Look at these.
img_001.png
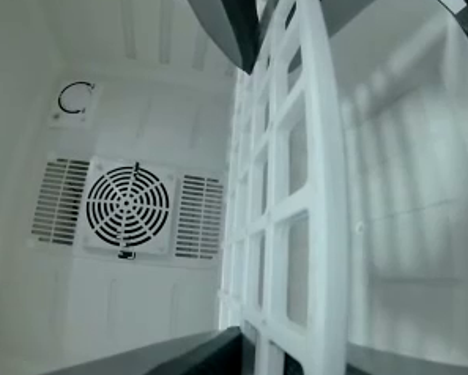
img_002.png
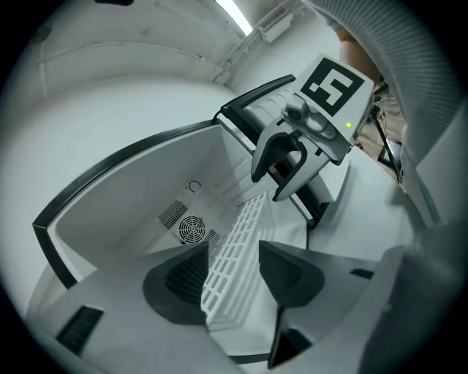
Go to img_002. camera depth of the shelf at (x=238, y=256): 19.7cm
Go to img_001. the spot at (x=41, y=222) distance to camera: 19.8cm
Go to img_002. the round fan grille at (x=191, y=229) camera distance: 30.5cm
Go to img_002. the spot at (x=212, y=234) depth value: 33.8cm
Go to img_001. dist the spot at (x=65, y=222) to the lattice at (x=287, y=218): 22.2cm
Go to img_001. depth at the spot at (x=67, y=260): 19.5cm
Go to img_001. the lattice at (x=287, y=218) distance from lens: 7.9cm
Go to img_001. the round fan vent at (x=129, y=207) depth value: 22.2cm
